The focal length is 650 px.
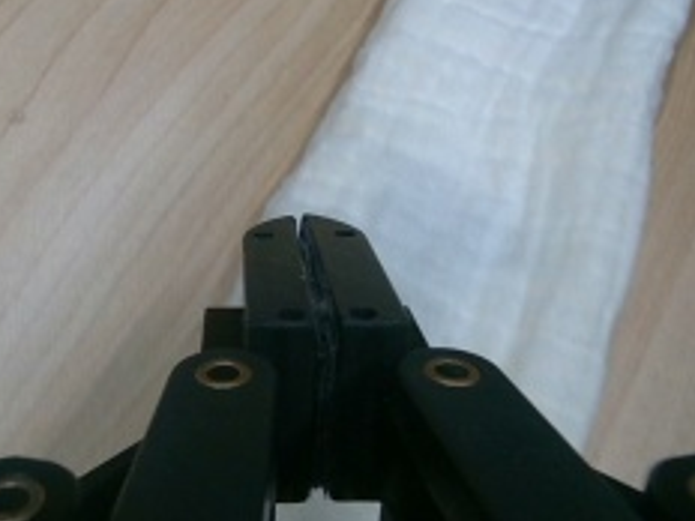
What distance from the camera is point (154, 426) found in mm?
64

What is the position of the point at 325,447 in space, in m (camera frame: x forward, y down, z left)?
(0.083, 0.024, 0.003)

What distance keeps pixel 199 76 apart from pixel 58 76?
0.035 metres

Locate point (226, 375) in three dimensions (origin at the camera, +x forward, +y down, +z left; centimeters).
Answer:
(7.5, 1.4, 1.4)

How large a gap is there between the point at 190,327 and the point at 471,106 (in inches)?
3.72

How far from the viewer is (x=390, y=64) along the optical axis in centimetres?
17.7

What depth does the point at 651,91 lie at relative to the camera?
19.3 centimetres

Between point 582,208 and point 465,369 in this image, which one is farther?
point 582,208

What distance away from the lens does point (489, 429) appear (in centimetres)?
6.8

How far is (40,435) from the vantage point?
120 millimetres

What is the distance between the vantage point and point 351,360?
81mm

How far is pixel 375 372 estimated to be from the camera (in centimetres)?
8.2

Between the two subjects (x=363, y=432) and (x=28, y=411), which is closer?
(x=363, y=432)

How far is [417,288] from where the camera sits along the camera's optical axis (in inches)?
5.93

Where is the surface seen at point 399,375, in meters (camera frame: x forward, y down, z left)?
(0.077, 0.013, -0.006)

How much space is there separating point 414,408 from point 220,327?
0.033m

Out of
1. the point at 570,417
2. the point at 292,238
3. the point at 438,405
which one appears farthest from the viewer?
the point at 570,417

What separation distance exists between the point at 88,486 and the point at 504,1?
178mm

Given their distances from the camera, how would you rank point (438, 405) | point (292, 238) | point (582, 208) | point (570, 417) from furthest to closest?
point (582, 208) > point (570, 417) > point (292, 238) > point (438, 405)

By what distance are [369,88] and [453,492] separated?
0.128m

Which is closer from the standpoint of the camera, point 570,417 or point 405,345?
point 405,345

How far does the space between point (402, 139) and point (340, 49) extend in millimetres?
31

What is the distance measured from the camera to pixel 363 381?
0.082 metres
